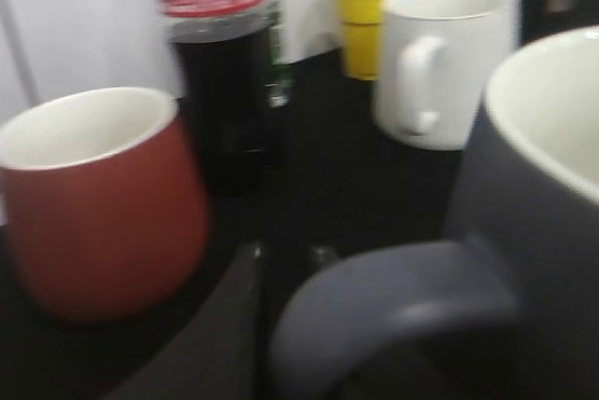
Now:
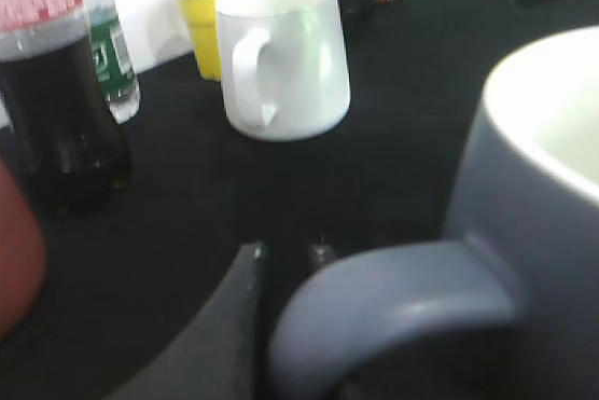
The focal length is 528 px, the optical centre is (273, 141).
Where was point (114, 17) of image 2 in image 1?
[281, 10]
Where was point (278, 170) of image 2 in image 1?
[431, 180]
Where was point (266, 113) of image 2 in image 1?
[426, 120]
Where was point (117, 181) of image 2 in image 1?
[270, 168]
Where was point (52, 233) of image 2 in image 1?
[208, 208]
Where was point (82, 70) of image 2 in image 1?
[256, 59]
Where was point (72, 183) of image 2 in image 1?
[232, 164]
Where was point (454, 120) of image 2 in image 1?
out of view
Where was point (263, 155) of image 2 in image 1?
[414, 162]
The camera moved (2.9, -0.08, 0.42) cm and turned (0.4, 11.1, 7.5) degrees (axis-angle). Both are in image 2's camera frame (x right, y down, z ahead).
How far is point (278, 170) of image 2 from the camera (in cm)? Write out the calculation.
Same point in image 1: (431, 180)
Lens distortion: small
Without the rotation = (431, 180) rotated by (-0.4, -11.1, -7.5) degrees = (328, 169)
Disparity in x = 328 - 278 = 50 px
Pixels from centre = 328 - 273 = 55 px
Depth = (focal length · move right - pixels from centre · move ahead) / disparity = (528 · 2.9 - 55 · 0.42) / 50 = (1531.2 - 23.1) / 50 = 1508.1 / 50 = 30.2 cm
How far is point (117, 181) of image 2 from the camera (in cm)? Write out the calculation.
Same point in image 1: (270, 168)
Lens distortion: small
Without the rotation = (270, 168) rotated by (-0.4, -11.1, -7.5) degrees = (170, 179)
Disparity in x = 170 - 117 = 53 px
Pixels from centre = 170 - 273 = -103 px
Depth = (focal length · move right - pixels from centre · move ahead) / disparity = (528 · 2.9 - (-103) · 0.42) / 53 = (1531.2 - (-43.26)) / 53 = 1574.46 / 53 = 29.7 cm
